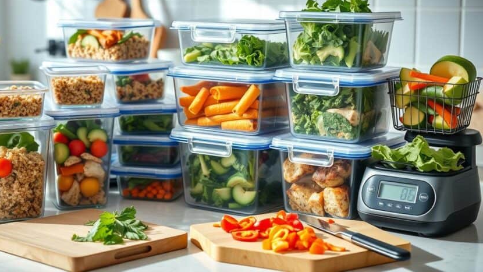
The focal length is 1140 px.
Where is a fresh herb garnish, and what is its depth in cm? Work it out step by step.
Position in the image: (114, 228)
Edges: (71, 237), (146, 225)
Size in pixels = √((146 - 71)² + (237 - 225)²) = 76 px
Actual size ≈ 10.0 cm
Distance = focal length · actual size / size in pixels = 1140 · 10.0 / 76 = 150.0 cm
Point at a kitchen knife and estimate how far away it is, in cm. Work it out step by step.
Position in the image: (357, 238)
Edges: (299, 216), (409, 257)
Size in pixels = √((409 - 299)² + (257 - 216)²) = 117 px
Actual size ≈ 14.9 cm
Distance = focal length · actual size / size in pixels = 1140 · 14.9 / 117 = 145.2 cm
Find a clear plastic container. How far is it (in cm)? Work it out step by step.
Position in the image: (325, 173)
Edges: (282, 186), (404, 143)
Size in pixels = √((404 - 282)² + (186 - 143)²) = 129 px
Actual size ≈ 18.1 cm
Distance = focal length · actual size / size in pixels = 1140 · 18.1 / 129 = 160.0 cm
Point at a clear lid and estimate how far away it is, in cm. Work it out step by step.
Position in the image: (331, 148)
Edges: (270, 147), (404, 142)
Size in pixels = √((404 - 270)² + (147 - 142)²) = 134 px
Actual size ≈ 18.7 cm
Distance = focal length · actual size / size in pixels = 1140 · 18.7 / 134 = 159.1 cm
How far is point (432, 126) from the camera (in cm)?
157.8
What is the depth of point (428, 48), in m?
2.009
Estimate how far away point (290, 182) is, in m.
1.630
